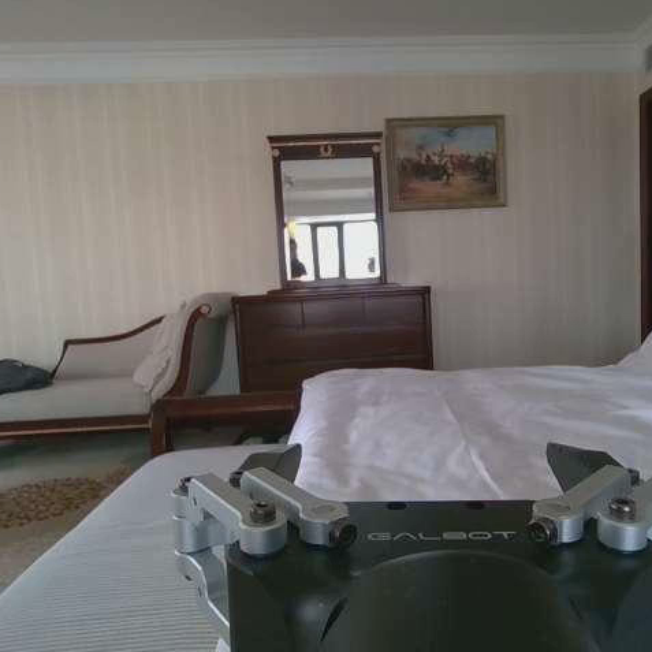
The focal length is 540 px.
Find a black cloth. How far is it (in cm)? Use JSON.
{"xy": [0, 377], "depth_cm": 300.7}
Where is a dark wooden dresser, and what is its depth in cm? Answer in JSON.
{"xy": [294, 334], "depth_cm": 317.5}
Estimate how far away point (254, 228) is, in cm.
355.4
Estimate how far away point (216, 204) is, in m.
3.522
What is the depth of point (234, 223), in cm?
354.1
